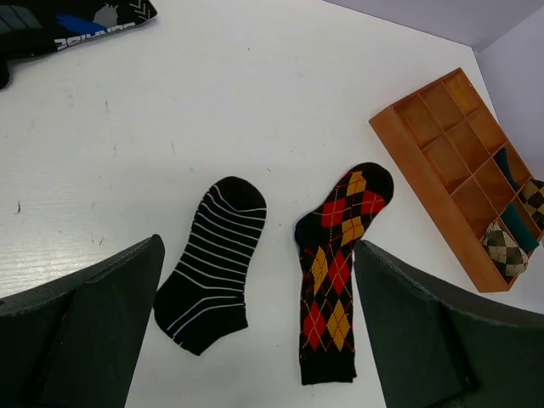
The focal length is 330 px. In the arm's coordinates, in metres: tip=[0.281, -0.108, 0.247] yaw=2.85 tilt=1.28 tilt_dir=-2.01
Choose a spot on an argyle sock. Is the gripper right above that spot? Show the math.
Argyle sock: pixel (327, 234)
Going straight down, the gripper lands at: (169, 294)
Error right in the image ~ 0.193 m
Error up in the image ~ 0.088 m
Image right, in the arm's axes = (cos(yaw), sin(yaw)) = (cos(2.85), sin(2.85)) = (-0.958, 0.287)
Image up, in the arm's axes = (-sin(yaw), cos(yaw)) = (-0.287, -0.958)
Move = error right * image right + error up * image up = 0.193 * (-0.958, 0.287) + 0.088 * (-0.287, -0.958) = (-0.210, -0.029) m
Target = tip + move = (0.281, -0.108) + (-0.210, -0.029) = (0.071, -0.137) m
Distance to move = sqrt((-0.210)**2 + (-0.029)**2) = 0.212 m
Lined up (within 0.02 m)? 0.212 >= 0.02, so no
